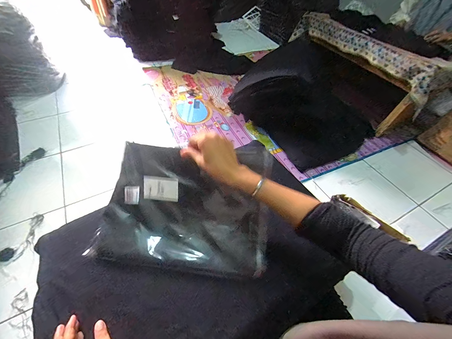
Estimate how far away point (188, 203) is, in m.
0.44
